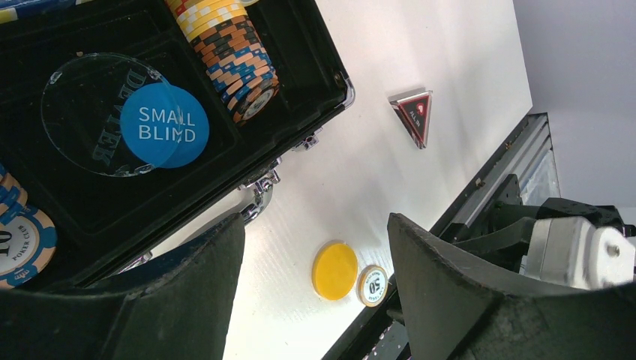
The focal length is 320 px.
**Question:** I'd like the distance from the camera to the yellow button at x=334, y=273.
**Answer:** The distance from the camera to the yellow button at x=334, y=273 is 28 cm.

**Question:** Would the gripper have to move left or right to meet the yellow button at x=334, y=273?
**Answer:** With respect to the fingers, the yellow button at x=334, y=273 is located on the right.

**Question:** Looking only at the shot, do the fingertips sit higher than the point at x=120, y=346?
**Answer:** Yes.

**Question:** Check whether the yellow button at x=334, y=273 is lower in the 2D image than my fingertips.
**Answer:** Yes.

